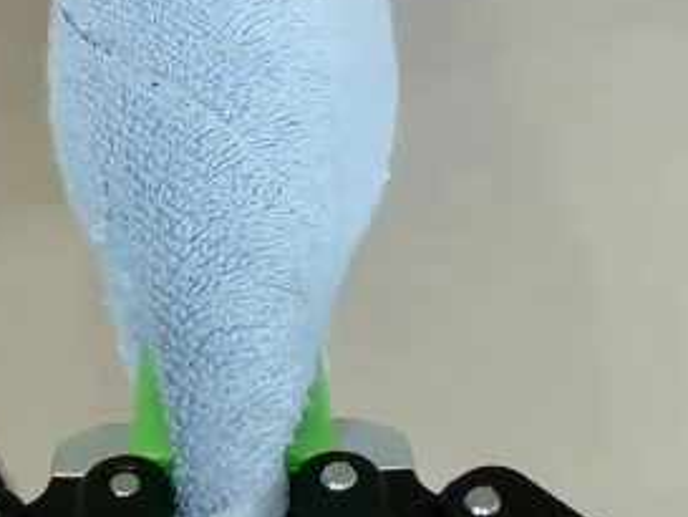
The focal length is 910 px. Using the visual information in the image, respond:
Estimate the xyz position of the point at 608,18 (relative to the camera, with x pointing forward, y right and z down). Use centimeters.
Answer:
(32.8, 10.2, -8.7)

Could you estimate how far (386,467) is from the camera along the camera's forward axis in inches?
4.82

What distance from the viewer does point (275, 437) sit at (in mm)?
122

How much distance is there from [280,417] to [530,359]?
0.925 ft

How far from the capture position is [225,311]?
125 mm

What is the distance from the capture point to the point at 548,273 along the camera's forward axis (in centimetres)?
37.3

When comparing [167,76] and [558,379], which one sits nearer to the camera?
[167,76]

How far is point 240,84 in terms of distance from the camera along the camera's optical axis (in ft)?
0.444

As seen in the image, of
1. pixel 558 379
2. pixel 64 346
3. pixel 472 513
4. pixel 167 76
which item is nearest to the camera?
pixel 472 513

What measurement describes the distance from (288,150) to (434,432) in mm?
287

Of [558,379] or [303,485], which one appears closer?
[303,485]

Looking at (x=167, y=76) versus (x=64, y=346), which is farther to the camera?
(x=64, y=346)

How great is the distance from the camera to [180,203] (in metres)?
0.129

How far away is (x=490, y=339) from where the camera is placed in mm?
383

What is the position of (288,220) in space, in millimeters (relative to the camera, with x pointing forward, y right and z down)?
(132, -8, -5)

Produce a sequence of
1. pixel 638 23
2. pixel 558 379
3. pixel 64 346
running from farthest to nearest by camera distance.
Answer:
pixel 558 379
pixel 64 346
pixel 638 23

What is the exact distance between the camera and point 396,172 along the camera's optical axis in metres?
0.344

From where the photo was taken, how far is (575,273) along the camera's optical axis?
374 millimetres

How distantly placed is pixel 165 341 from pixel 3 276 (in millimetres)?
246

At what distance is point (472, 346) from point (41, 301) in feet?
0.584

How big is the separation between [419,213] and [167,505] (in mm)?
253

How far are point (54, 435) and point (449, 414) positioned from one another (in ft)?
0.564

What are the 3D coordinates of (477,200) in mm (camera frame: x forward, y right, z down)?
(354, 52, -22)
